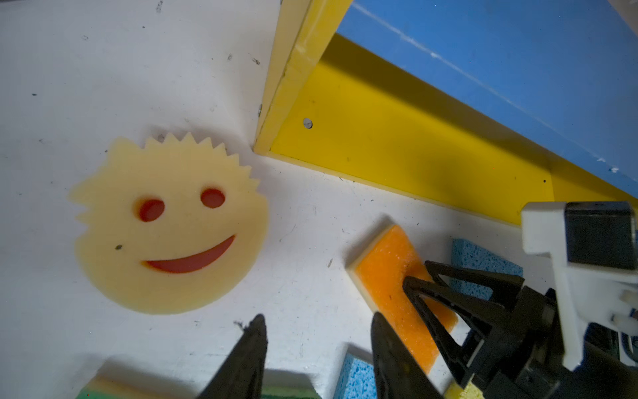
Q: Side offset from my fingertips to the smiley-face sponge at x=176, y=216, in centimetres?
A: left 8.4 cm
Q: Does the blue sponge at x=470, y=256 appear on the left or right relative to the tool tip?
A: right
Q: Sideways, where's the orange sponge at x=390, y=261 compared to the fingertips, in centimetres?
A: right 7.2 cm
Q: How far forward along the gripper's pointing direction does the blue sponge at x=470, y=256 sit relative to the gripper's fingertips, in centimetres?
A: 14.6 cm
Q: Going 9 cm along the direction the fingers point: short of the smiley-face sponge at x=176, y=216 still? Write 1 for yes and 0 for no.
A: 0
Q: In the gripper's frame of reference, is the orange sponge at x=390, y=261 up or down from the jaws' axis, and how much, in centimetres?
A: down 6.2 cm
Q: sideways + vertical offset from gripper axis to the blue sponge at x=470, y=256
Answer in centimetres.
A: right 18.6 cm, then down 9.5 cm
